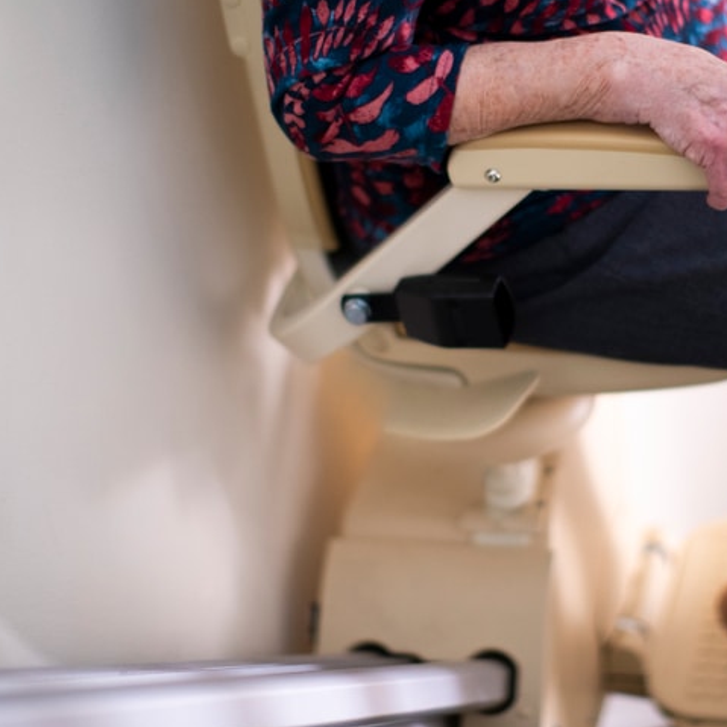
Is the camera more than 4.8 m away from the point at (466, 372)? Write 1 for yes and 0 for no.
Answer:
0
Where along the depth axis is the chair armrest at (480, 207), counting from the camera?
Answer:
The depth of the chair armrest at (480, 207) is 1.90 m.
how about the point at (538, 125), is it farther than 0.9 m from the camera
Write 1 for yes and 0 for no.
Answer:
1
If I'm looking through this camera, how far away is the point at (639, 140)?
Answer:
The range from the camera to the point at (639, 140) is 1.78 m.
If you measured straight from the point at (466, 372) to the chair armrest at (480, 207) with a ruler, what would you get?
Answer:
Measured in 3D, the distance from the point at (466, 372) to the chair armrest at (480, 207) is 0.29 m.
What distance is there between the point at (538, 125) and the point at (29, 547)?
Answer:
The straight-line distance between the point at (538, 125) and the point at (29, 547) is 0.52 m.
